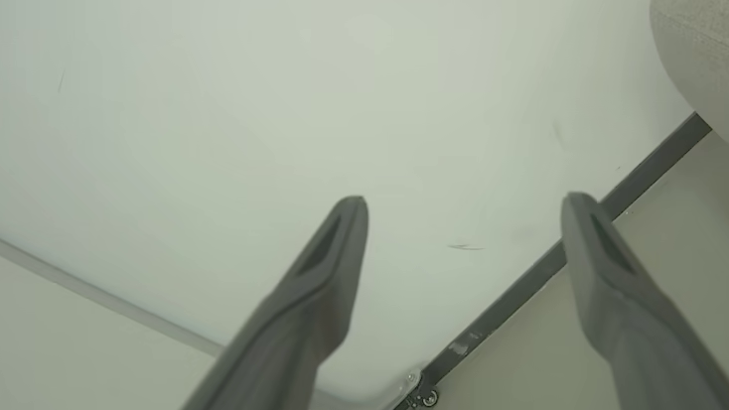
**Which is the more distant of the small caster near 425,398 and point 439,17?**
The small caster near 425,398

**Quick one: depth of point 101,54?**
81 centimetres

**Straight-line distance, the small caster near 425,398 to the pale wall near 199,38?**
80 centimetres

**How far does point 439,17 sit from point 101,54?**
51 centimetres

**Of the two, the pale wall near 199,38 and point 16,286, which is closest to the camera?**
The pale wall near 199,38

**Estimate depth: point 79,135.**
88 centimetres

